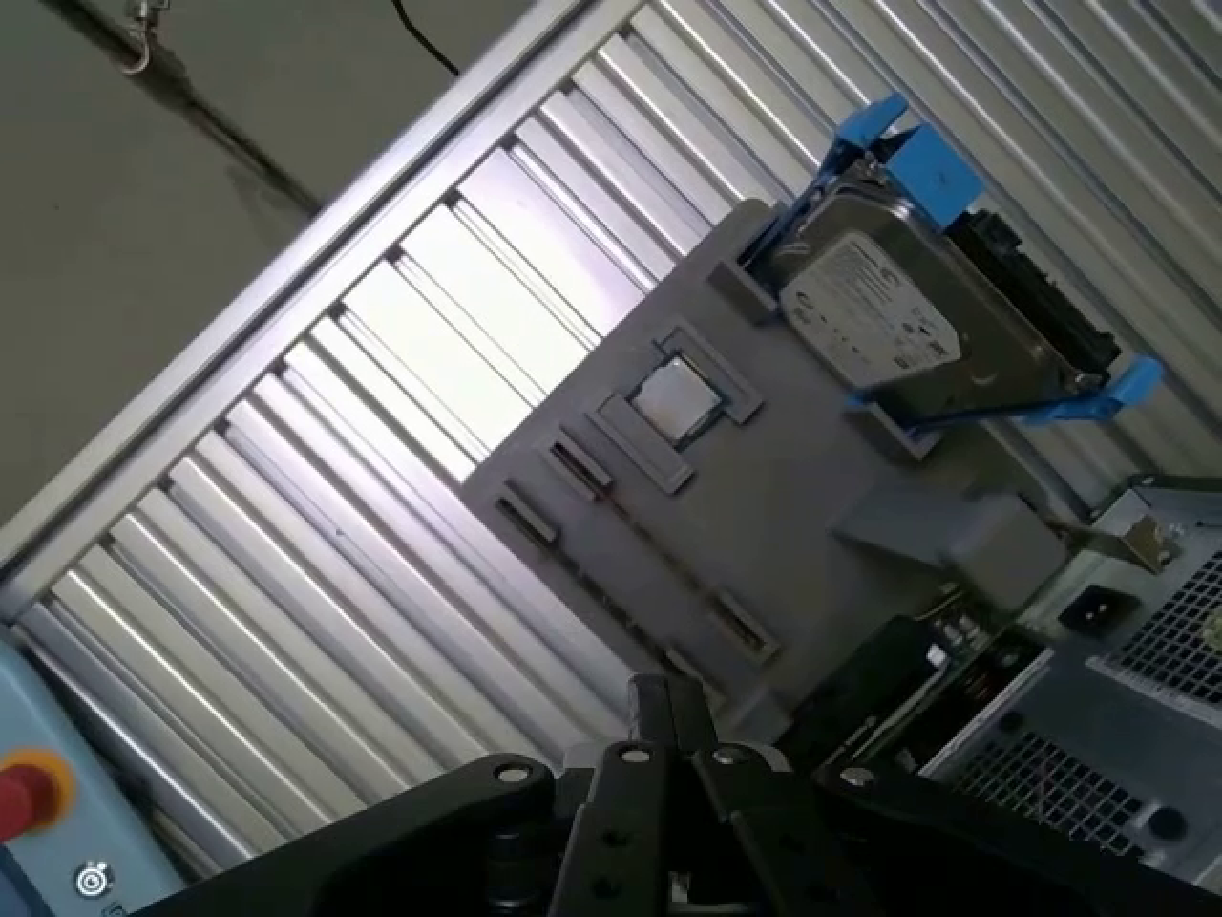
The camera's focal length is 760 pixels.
With the wrist camera held in place, toward which side should the ram be moved to centre it horizontally in the image?
Left

So the gripper opens to 8.4 centimeters. Is the small square chip narrow enough for it? Yes or no?
Yes

To bring the small square chip to the ram, should the robot move it toward the left or the right side of the image?
Right

Up or down: where is the ram in the image relative to the small square chip?
Down

